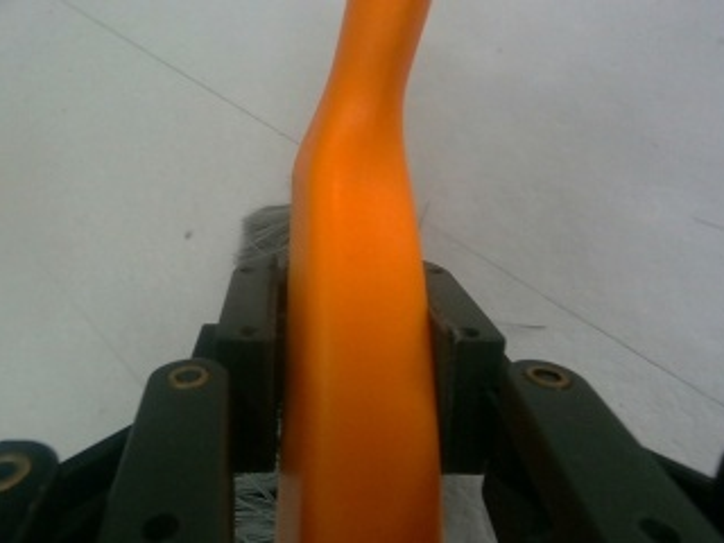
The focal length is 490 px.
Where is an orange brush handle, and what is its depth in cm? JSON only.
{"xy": [358, 453], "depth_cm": 7.3}
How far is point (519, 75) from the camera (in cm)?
15.1
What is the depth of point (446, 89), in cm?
15.7
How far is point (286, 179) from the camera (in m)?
0.164
